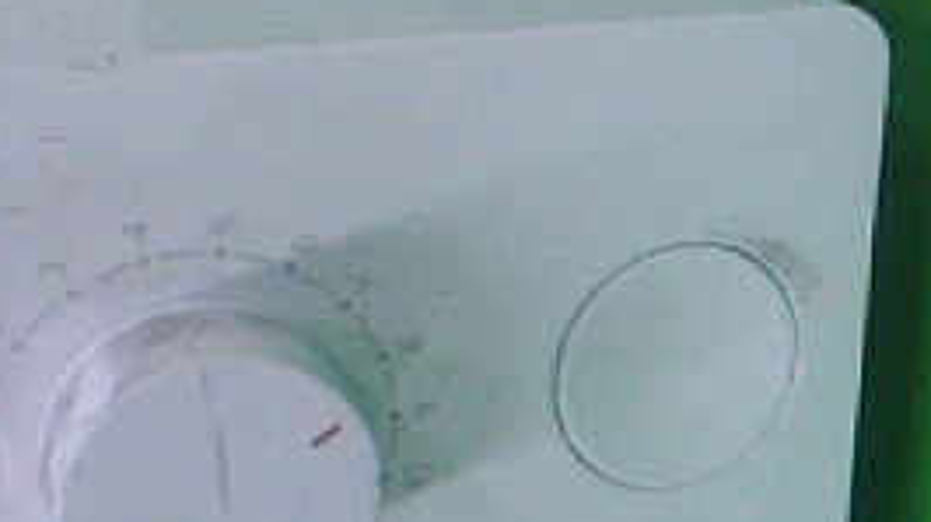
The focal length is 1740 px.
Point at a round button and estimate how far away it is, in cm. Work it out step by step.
Location: (677, 359)
Edge pixels: (580, 461), (773, 268)
Size in the image = √((773 − 580)² + (461 − 268)²) = 273 px
True size ≈ 3.6 cm
Distance from the camera = focal length × true size ÷ size in the image = 1740 × 3.6 ÷ 273 = 22.9 cm
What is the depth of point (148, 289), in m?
0.200
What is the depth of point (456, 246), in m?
0.213
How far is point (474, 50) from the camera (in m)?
0.206
